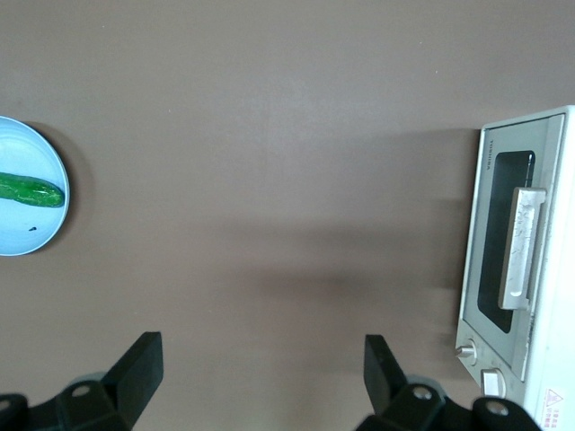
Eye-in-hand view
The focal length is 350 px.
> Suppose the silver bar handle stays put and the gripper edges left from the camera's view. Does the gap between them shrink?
no
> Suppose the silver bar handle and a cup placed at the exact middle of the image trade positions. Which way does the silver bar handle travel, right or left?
left
